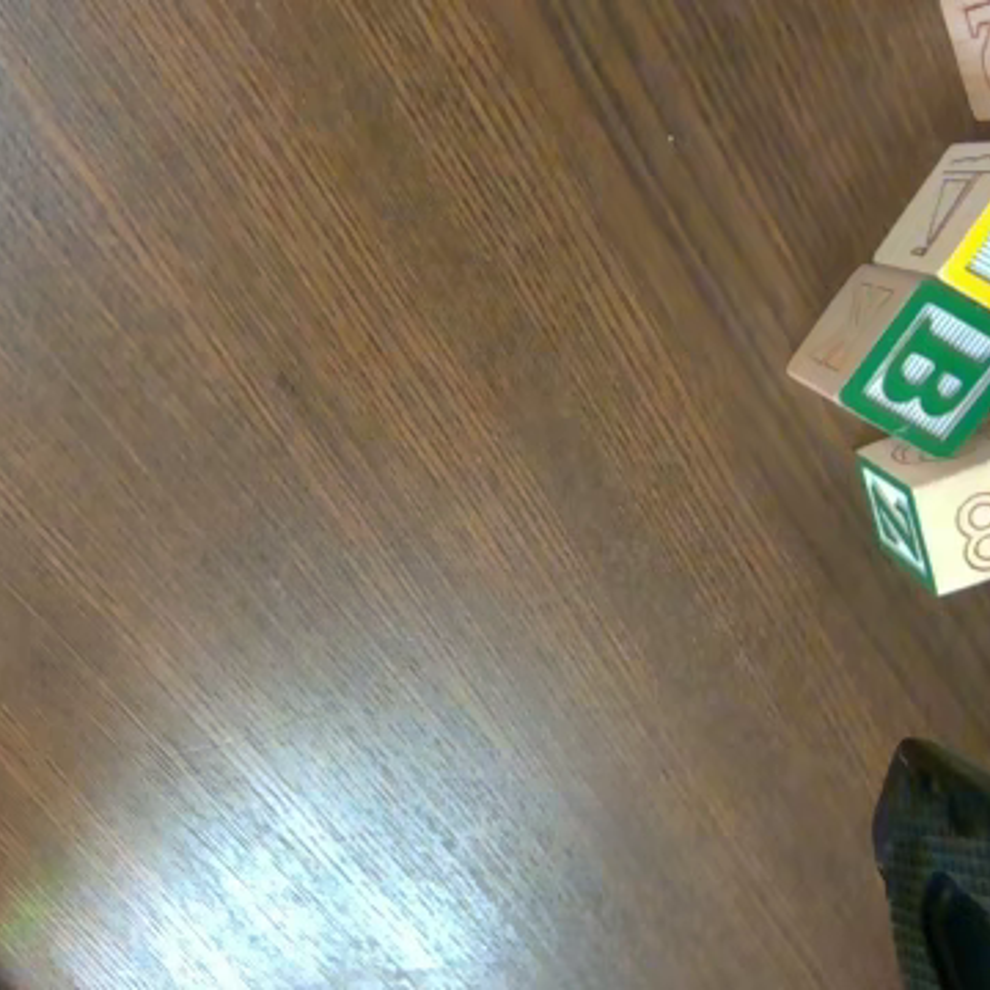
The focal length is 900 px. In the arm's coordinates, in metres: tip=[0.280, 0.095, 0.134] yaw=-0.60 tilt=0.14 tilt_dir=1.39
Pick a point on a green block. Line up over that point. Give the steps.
Green block: at (947, 358)
Spot straight below the gripper: (412, 449)
Error right in the picture ≈ 0.113 m
Error up in the picture ≈ 0.031 m
Picture right, in the arm's axes = (cos(yaw), sin(yaw)) = (cos(-0.60), sin(-0.60)) = (0.825, -0.565)
Picture up, in the arm's axes = (-sin(yaw), cos(yaw)) = (0.565, 0.825)
Move = error right × picture right + error up × picture up = 0.113 × (0.825, -0.565) + 0.031 × (0.565, 0.825) = (0.111, -0.038) m
Goal = tip + move = (0.280, 0.095) + (0.111, -0.038) = (0.391, 0.057) m
Length of the move = √(0.111² + (-0.038)²) = 0.117 m
Lined up before moving (within 0.02 m)? 0.117 ≥ 0.02, so no
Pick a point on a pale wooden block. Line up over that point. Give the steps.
Pale wooden block: at (972, 521)
Spot straight below the gripper: (412, 449)
Error right in the picture ≈ 0.126 m
Error up in the picture ≈ -0.005 m
Picture right, in the arm's axes = (cos(yaw), sin(yaw)) = (cos(-0.60), sin(-0.60)) = (0.825, -0.565)
Picture up, in the arm's axes = (-sin(yaw), cos(yaw)) = (0.565, 0.825)
Move = error right × picture right + error up × picture up = 0.126 × (0.825, -0.565) + (-0.005) × (0.565, 0.825) = (0.101, -0.075) m
Goal = tip + move = (0.280, 0.095) + (0.101, -0.075) = (0.381, 0.020) m
Length of the move = √(0.101² + (-0.075)²) = 0.126 m
Lined up before moving (within 0.02 m)? 0.126 ≥ 0.02, so no
